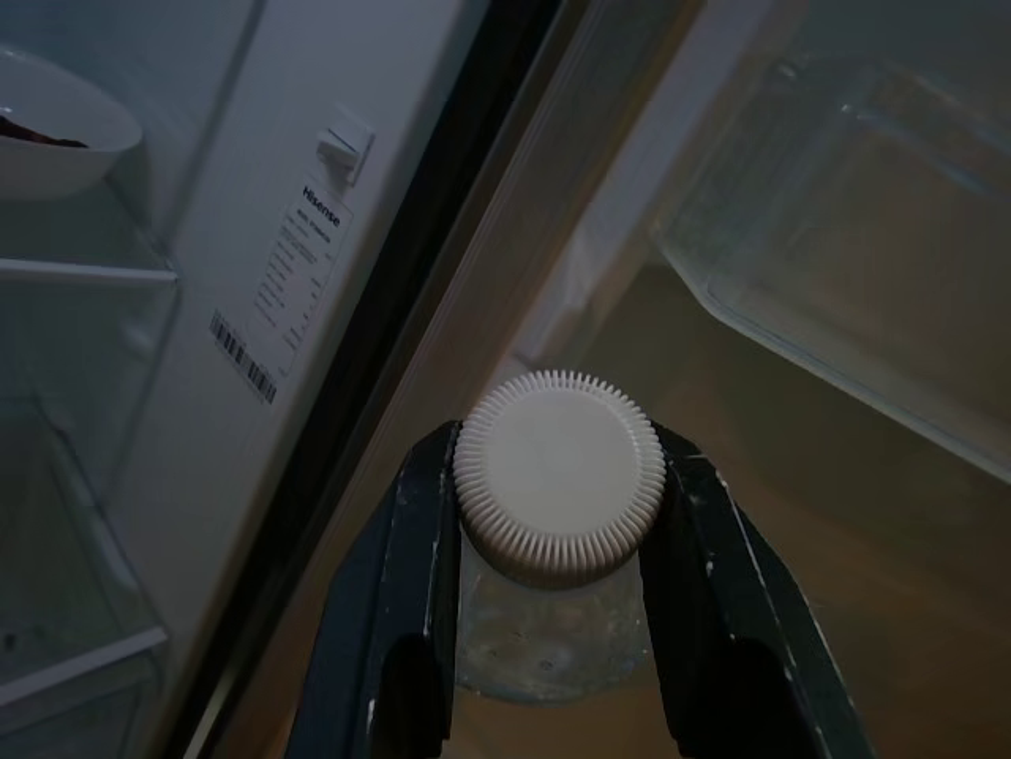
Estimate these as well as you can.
[INFO] the white cap near x=559, y=457_width: 2.7 cm
[INFO] estimated depth of the white cap near x=559, y=457: 8.4 cm
